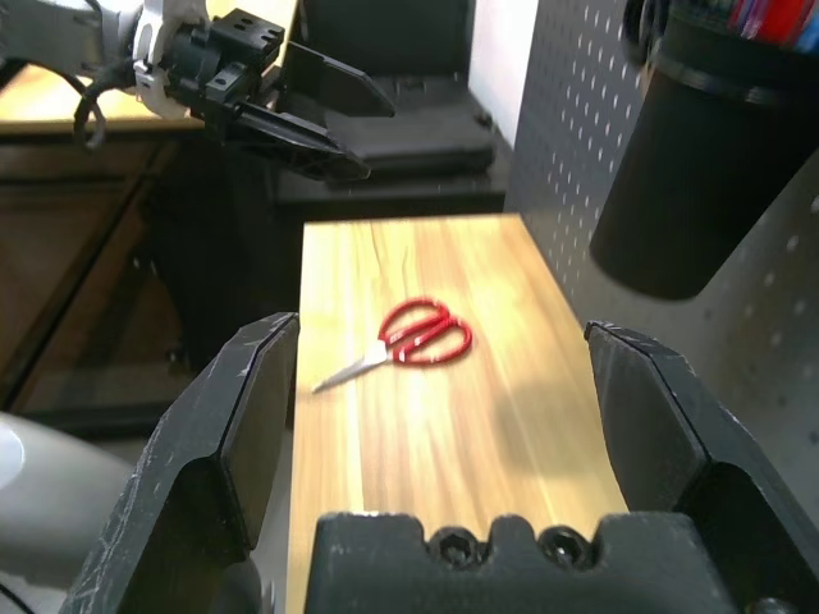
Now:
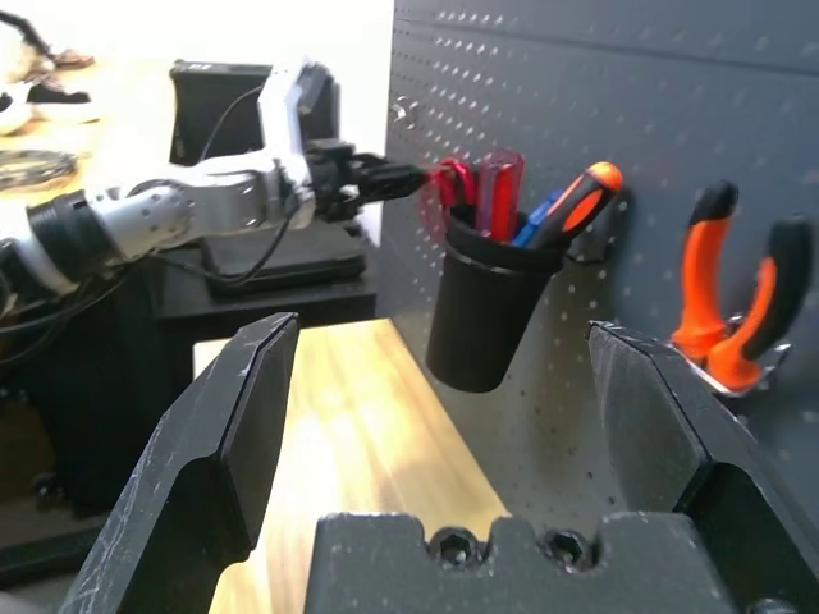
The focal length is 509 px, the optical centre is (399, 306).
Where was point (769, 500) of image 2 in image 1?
on the gripper
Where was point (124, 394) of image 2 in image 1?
[240, 275]
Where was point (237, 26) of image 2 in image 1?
out of view
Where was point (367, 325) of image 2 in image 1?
[495, 222]
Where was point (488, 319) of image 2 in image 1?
[711, 189]
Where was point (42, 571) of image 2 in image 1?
hidden
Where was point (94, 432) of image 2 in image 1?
[213, 310]
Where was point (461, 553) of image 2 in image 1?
on the gripper
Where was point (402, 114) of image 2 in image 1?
out of view
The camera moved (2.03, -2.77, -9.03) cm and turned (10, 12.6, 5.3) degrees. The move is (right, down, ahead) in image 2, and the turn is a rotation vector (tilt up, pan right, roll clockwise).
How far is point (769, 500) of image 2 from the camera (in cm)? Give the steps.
Same point in image 1: it moves with the camera, so can't triangulate
Estimated depth: about 7.0 cm
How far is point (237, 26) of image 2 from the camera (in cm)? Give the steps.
Same point in image 1: out of view, so can't triangulate
Estimated depth: about 171.0 cm
